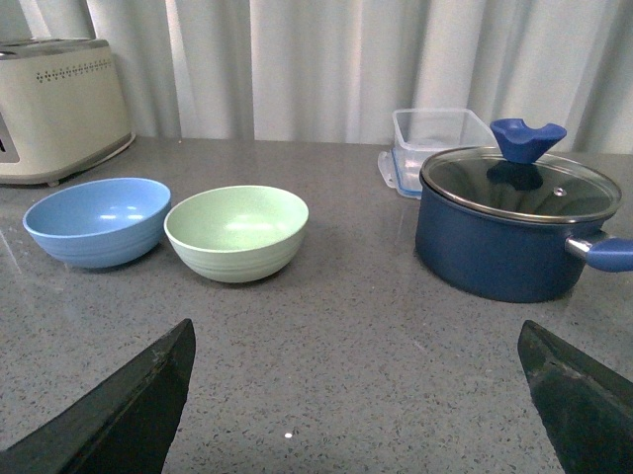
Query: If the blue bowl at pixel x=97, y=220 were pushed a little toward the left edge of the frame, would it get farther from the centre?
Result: yes
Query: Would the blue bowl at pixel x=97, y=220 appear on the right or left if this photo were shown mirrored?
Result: right
